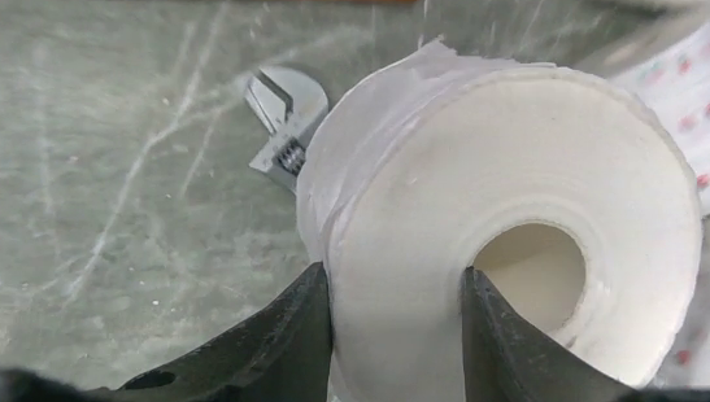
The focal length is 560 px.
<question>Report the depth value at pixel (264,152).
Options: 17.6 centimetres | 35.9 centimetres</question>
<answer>35.9 centimetres</answer>
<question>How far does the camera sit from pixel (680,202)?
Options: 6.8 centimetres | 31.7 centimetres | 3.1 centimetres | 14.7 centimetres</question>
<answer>14.7 centimetres</answer>
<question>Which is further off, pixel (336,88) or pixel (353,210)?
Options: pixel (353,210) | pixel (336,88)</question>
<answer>pixel (336,88)</answer>
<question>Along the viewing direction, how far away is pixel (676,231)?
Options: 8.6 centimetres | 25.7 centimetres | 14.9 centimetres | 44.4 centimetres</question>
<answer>14.9 centimetres</answer>
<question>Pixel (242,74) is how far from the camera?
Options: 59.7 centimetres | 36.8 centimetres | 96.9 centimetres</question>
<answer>36.8 centimetres</answer>
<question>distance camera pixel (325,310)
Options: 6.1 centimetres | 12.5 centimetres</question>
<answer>12.5 centimetres</answer>
